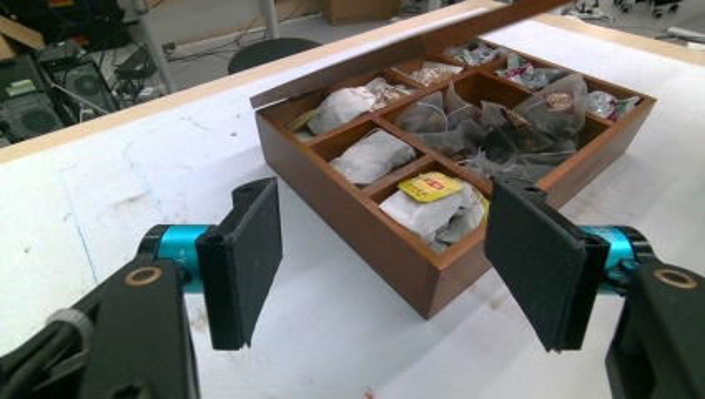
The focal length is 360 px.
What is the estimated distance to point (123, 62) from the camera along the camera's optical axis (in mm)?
2004

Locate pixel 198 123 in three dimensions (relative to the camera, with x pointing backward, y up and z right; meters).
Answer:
(-0.370, 0.078, -0.158)

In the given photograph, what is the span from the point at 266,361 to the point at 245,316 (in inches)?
5.12

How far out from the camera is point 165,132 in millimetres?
361

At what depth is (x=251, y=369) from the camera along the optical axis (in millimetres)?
191

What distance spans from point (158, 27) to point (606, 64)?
1701 millimetres

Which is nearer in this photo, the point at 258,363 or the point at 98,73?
the point at 258,363

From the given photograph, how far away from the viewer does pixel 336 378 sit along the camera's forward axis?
188 millimetres

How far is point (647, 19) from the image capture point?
240.7cm

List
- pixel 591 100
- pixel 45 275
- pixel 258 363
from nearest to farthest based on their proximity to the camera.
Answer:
pixel 258 363 → pixel 45 275 → pixel 591 100

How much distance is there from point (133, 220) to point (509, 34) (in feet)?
1.795

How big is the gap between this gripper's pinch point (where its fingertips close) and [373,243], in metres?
0.105

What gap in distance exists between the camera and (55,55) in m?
1.340

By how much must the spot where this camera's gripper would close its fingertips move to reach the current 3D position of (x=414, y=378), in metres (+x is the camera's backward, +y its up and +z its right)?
(-0.073, -0.085, 0.023)

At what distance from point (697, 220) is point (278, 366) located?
0.308 m

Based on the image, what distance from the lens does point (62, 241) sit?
25.9 centimetres

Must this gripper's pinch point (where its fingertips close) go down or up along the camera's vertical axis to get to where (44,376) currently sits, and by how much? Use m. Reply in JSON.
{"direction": "down", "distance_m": 0.021}

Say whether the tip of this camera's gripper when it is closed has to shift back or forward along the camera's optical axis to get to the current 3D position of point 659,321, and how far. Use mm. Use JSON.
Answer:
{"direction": "back", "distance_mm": 58}

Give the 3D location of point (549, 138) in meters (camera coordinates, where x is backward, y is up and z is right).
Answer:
(-0.258, 0.044, 0.142)

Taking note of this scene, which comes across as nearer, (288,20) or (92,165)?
(92,165)

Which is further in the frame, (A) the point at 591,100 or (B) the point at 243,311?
(A) the point at 591,100

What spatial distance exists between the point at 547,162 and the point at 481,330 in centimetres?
12.8

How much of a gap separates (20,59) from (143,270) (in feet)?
5.955

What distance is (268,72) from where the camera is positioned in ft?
1.515

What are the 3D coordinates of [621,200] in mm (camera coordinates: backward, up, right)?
(-278, -1, 208)

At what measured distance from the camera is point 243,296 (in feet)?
0.267

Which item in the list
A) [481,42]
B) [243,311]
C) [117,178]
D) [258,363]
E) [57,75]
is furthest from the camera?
[57,75]
